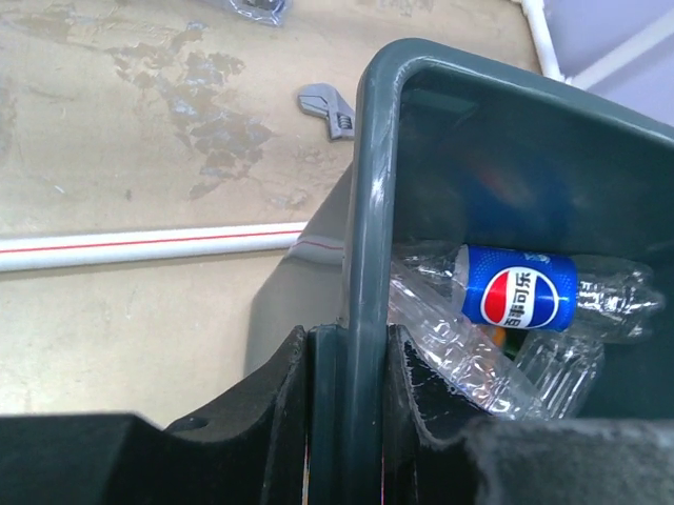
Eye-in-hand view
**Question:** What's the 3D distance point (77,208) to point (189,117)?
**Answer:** Approx. 13.9 centimetres.

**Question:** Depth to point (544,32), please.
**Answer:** Approx. 70.2 centimetres.

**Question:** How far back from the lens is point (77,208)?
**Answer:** Approx. 42.3 centimetres.

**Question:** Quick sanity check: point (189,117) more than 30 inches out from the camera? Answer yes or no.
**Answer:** No.

